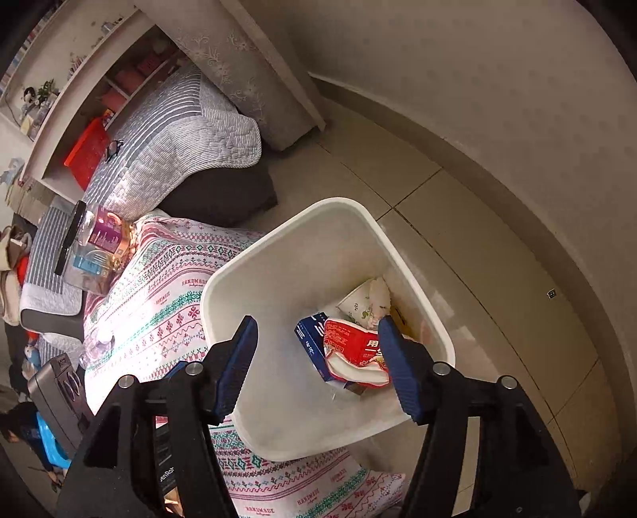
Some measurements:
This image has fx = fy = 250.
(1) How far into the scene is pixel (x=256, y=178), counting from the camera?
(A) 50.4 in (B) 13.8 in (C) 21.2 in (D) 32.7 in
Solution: (C)
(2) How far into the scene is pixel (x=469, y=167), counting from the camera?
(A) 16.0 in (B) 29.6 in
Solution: (A)
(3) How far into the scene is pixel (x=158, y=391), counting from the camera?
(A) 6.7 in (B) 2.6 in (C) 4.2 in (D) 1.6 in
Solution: (B)
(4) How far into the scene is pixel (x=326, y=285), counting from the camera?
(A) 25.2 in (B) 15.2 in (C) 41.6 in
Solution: (B)
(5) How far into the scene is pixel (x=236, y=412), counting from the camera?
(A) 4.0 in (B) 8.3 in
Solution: (B)
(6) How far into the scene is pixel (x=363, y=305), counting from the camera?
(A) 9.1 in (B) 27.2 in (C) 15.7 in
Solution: (C)
